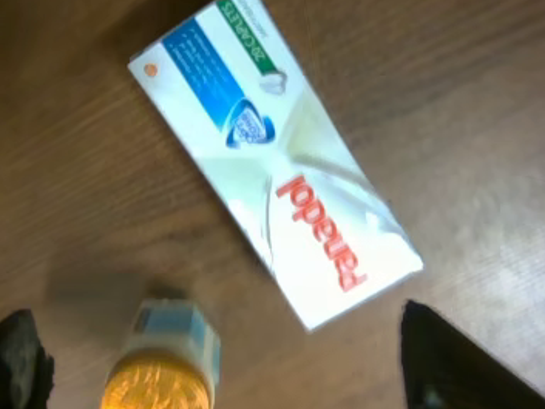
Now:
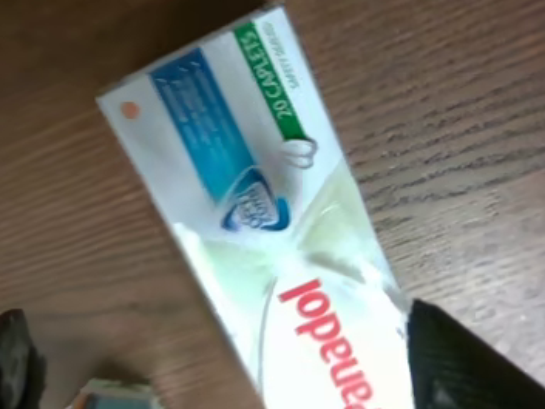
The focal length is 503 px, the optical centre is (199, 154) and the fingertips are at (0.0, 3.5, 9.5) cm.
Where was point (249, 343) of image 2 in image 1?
[259, 234]
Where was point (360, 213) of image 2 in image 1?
[326, 122]
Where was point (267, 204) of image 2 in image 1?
[257, 123]
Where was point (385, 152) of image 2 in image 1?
[346, 85]
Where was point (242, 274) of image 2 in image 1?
[246, 180]
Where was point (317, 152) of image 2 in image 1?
[287, 80]
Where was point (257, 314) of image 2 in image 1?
[261, 209]
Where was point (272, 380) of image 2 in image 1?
[281, 262]
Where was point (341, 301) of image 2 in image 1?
[322, 190]
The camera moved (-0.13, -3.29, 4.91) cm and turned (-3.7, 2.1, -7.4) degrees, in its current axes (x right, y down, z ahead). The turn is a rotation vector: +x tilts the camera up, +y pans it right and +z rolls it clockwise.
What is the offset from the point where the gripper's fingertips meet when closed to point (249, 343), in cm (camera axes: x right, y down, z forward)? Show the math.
In image 1: (259, 234)
Lens distortion: small
Corrected for the turn = (259, 234) rotated by (3.7, -2.1, 7.4) degrees = (231, 207)
Shift in y = 207 − 343 = -136 px
Pixels from centre = 207 − 154 = 53 px
Depth = (focal length × move down − pixels from centre × move ahead) ÷ shift = (503 × (-3.29) − 53 × 4.91) ÷ (-136) = (-1654.87 − 260.23) ÷ (-136) = -1915.1 ÷ (-136) = 14.1 cm
Right of the camera = (x − centre x) × depth ÷ focal length = (249 − 199) × 14.1 ÷ 503 = 1.4 cm
Down from the camera = (y − centre y) × depth ÷ focal length = (343 − 154) × 14.1 ÷ 503 = 5.3 cm
From the fingertips = (right, down, depth) − fingertips = (1.4, 5.3, 14.1) − (0.0, 3.5, 9.5) = (1.4, 1.8, 4.6) cm
Between the fingers? no
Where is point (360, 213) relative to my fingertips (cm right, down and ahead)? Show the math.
In image 1: (326, 122)
Lens distortion: small
Corrected for the turn = (326, 122) rotated by (3.7, -2.1, 7.4) degrees = (312, 105)
Shift in y = 105 − 213 = -108 px
Pixels from centre = 105 − 154 = -49 px
Depth = (focal length × move down − pixels from centre × move ahead) ÷ shift = (503 × (-3.29) − (-49) × 4.91) ÷ (-108) = (-1654.87 − (-240.59)) ÷ (-108) = -1414.28 ÷ (-108) = 13.1 cm
Right of the camera = (x − centre x) × depth ÷ focal length = (360 − 199) × 13.1 ÷ 503 = 4.2 cm
Down from the camera = (y − centre y) × depth ÷ focal length = (213 − 154) × 13.1 ÷ 503 = 1.5 cm
From the fingertips = (right, down, depth) − fingertips = (4.2, 1.5, 13.1) − (0.0, 3.5, 9.5) = (4.2, -2.0, 3.6) cm
Between the fingers? no
